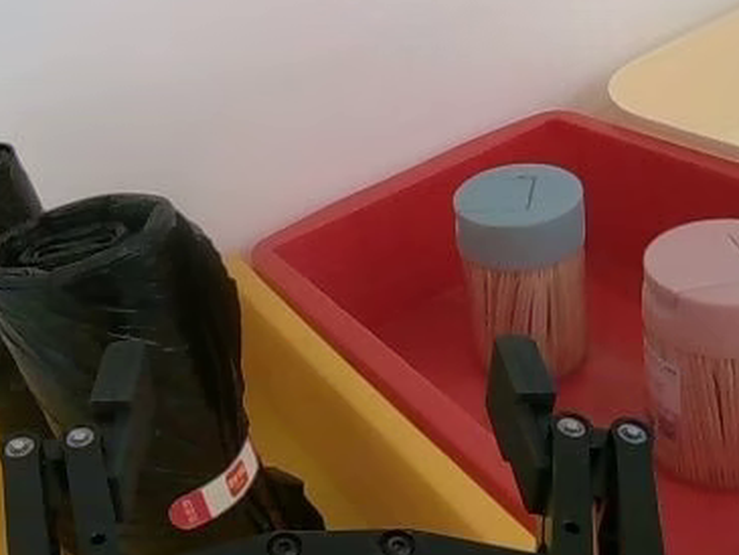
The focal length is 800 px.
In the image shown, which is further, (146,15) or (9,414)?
(146,15)

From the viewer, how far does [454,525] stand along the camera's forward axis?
8.32 inches

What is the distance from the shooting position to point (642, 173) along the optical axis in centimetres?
36.3

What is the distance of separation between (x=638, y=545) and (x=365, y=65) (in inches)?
10.62

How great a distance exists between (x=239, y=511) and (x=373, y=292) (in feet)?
0.620

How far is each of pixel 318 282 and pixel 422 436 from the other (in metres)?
0.138

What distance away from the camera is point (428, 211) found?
37.8 centimetres

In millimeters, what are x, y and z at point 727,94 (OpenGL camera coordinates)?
(201, 103, -465)

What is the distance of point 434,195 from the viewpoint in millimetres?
377

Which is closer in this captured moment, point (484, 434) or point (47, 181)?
point (484, 434)

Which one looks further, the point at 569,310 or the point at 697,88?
the point at 697,88

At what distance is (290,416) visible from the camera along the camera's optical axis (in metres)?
0.306

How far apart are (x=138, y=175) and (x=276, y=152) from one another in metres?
0.062

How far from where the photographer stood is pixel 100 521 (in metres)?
0.128

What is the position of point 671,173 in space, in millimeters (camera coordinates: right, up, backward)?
(127, 44, -350)

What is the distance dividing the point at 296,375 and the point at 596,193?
18.6 centimetres

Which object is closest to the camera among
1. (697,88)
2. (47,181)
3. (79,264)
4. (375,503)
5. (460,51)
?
(79,264)

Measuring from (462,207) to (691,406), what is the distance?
108 mm

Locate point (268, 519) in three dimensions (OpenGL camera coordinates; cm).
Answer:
(-2.7, -6.4, -20.8)

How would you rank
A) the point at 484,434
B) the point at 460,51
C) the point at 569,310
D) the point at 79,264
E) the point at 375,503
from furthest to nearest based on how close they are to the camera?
the point at 460,51
the point at 569,310
the point at 375,503
the point at 484,434
the point at 79,264

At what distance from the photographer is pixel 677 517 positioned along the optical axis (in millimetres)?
277

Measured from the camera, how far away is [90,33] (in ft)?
0.947

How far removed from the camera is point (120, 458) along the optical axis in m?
0.143
